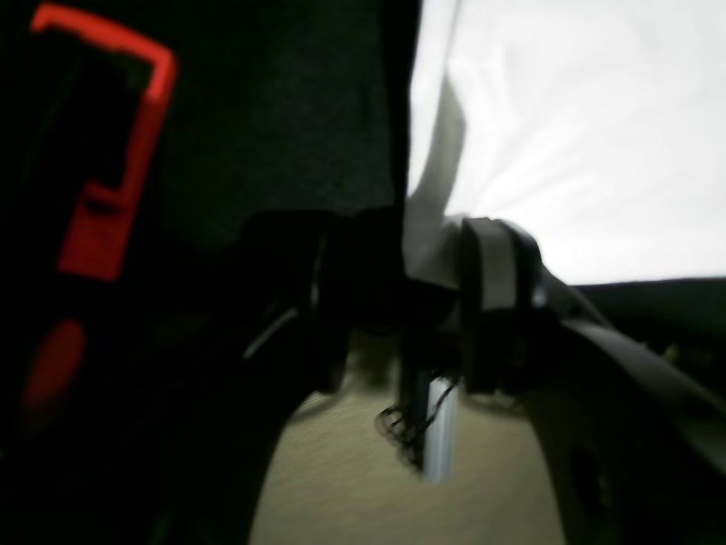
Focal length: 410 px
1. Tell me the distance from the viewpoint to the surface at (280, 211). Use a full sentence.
The surface at (280, 211) lies at roughly 12.3 centimetres from the camera.
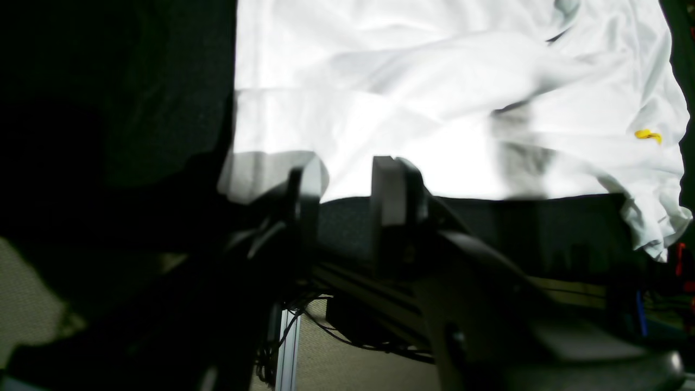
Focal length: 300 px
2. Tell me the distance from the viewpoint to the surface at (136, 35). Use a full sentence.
The surface at (136, 35) lies at roughly 14.0 centimetres from the camera.
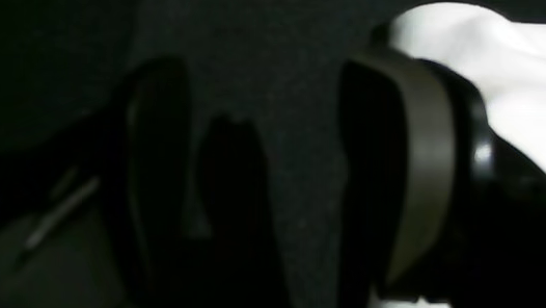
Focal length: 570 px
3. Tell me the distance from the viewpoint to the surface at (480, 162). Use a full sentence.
The surface at (480, 162) lies at roughly 7.9 centimetres from the camera.
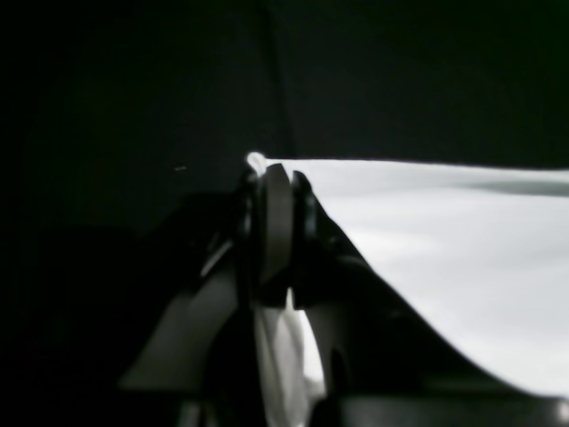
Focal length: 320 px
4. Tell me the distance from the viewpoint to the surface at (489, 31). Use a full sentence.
The surface at (489, 31) lies at roughly 26.1 centimetres from the camera.
